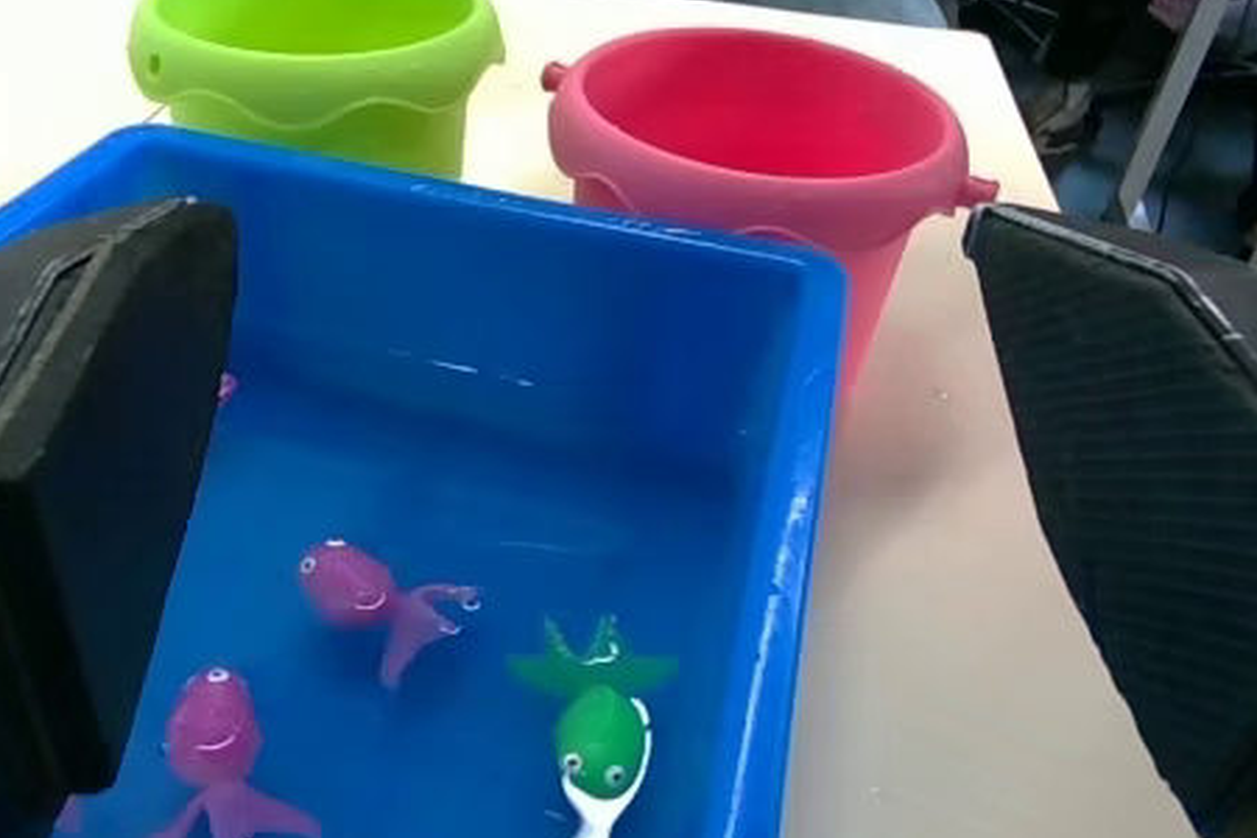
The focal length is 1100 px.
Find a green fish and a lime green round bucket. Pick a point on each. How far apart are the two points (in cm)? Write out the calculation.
Green fish: at (560, 671), depth ≈ 22.5 cm
Lime green round bucket: at (325, 60), depth ≈ 30.5 cm
Offset across the image ≈ 15.6 cm
Depth offset = 30.5 − 22.5 = 8.0 cm
Distance = √(offset across the image² + depth offset²) = √(15.6² + 8.0²) = 17.5 cm
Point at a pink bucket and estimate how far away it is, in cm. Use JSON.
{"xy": [797, 141], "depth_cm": 34.6}
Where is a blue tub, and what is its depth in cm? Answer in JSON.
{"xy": [548, 406], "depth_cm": 28.2}
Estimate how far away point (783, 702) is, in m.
0.160
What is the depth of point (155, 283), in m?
0.076
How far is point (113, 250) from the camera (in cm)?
7.4
